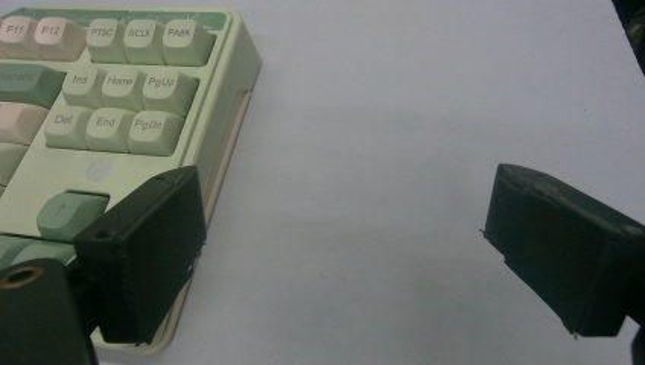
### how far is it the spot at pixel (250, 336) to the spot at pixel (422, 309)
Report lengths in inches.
2.5

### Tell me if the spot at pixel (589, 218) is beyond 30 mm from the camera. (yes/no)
Yes.

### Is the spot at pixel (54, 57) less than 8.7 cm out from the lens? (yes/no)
No.

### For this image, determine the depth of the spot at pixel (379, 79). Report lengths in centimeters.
17.3

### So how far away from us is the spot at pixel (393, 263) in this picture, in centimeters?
12.8

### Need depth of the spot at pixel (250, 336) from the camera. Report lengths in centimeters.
12.0

